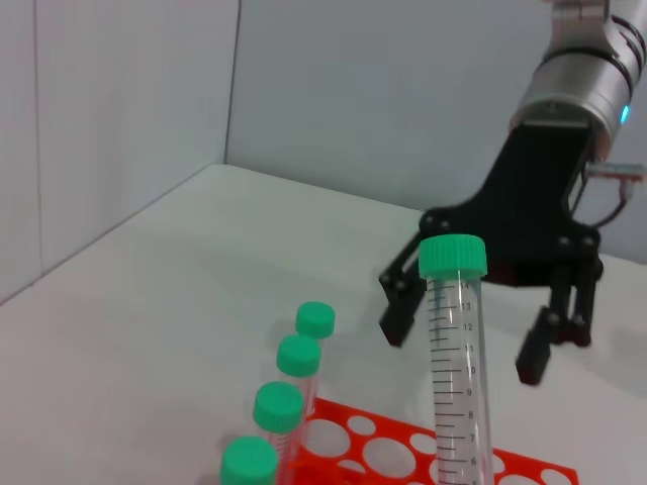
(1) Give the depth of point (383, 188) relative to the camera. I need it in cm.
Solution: ~83.5 centimeters
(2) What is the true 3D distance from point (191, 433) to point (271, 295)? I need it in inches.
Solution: ~7.4 inches
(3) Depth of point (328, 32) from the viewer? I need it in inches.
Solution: ~30.1 inches
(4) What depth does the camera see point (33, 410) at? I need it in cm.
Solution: ~39.4 centimeters
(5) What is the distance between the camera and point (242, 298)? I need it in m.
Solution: ~0.554 meters
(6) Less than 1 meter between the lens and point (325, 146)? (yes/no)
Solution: yes
